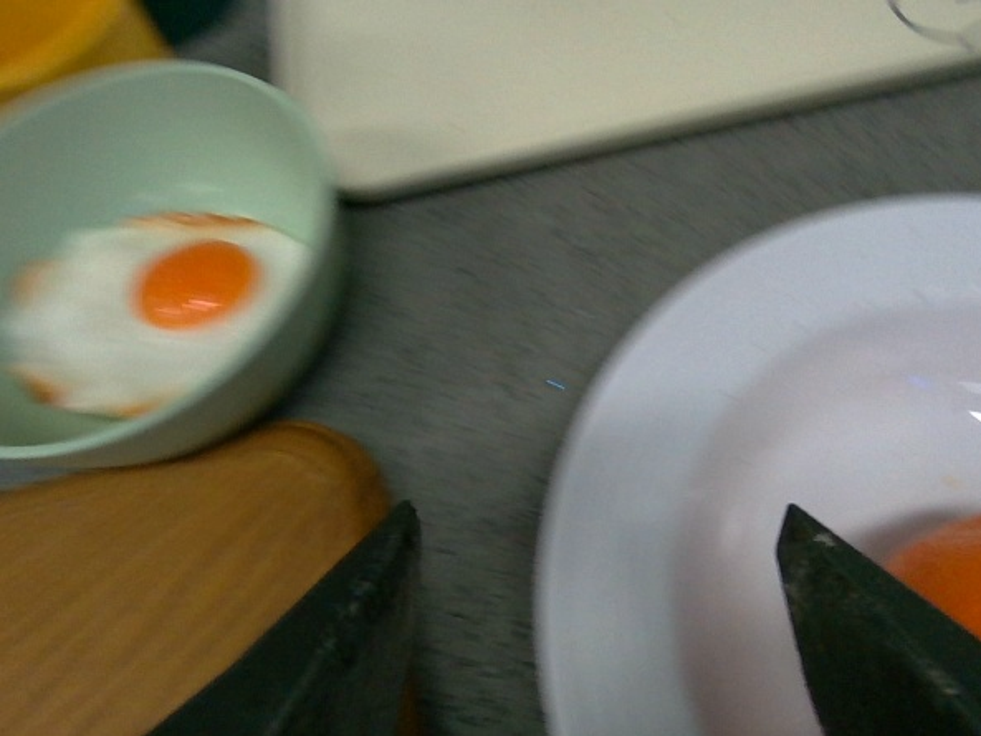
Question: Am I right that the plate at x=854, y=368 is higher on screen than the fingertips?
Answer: yes

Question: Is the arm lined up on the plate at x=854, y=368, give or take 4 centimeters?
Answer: no

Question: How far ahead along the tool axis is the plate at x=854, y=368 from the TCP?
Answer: 89 millimeters

